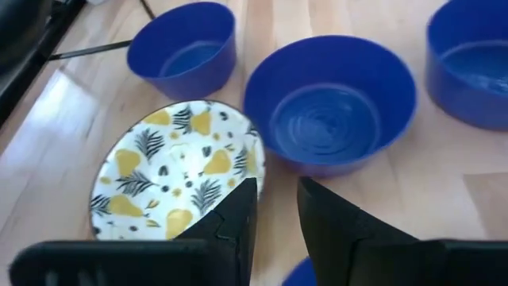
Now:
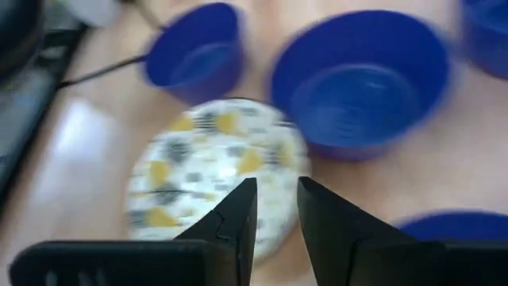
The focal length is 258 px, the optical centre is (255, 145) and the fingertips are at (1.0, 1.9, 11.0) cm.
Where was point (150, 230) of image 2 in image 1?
[116, 218]
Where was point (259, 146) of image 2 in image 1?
[228, 149]
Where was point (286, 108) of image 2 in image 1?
[257, 118]
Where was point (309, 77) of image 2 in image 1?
[288, 90]
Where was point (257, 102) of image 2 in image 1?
[232, 108]
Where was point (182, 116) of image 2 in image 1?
[162, 111]
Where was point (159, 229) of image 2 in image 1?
[125, 217]
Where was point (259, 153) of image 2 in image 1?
[228, 156]
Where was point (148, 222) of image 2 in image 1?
[113, 210]
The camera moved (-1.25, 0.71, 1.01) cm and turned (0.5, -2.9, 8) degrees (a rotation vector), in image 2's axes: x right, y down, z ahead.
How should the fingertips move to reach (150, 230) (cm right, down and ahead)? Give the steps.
Same point in image 1: (116, 218)
Lens distortion: small
With the camera's turn undone = (116, 218) rotated by (-0.5, 2.9, -8) degrees = (143, 236)
Parallax in x = 143 - 150 = -7 px, too small to triangulate
Depth by eye ≈ 18.4 cm
Right of the camera = (x - centre x) × depth / focal length = (150 - 255) × 18.4 / 258 = -7.5 cm
Down from the camera = (y - centre y) × depth / focal length = (230 - 145) × 18.4 / 258 = 6.1 cm
From the fingertips = (right, down, depth) - fingertips = (-7.5, 6.1, 18.4) - (1.0, 1.9, 11.0) = (-8.5, 4.2, 7.4) cm
Is that point where the fingertips would close? no
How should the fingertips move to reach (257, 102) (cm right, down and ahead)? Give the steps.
Same point in image 1: (232, 108)
Lens distortion: small
With the camera's turn undone = (232, 108) rotated by (-0.5, 2.9, -8) degrees = (240, 113)
Parallax in x = 240 - 257 = -17 px
Pixels from centre = 240 - 255 = -15 px
Depth = (focal length × move right - pixels from centre × move ahead) / parallax = (258 × (-1.25) - (-15) × 1.01) / (-17) = (-322.5 - (-15.15)) / (-17) = -307.35 / (-17) = 18.1 cm
Right of the camera = (x - centre x) × depth / focal length = (257 - 255) × 18.1 / 258 = 0.1 cm
Down from the camera = (y - centre y) × depth / focal length = (102 - 145) × 18.1 / 258 = -3.0 cm
From the fingertips = (right, down, depth) - fingertips = (0.1, -3.0, 18.1) - (1.0, 1.9, 11.0) = (-0.9, -4.9, 7.1) cm
Is that point where the fingertips would close? no
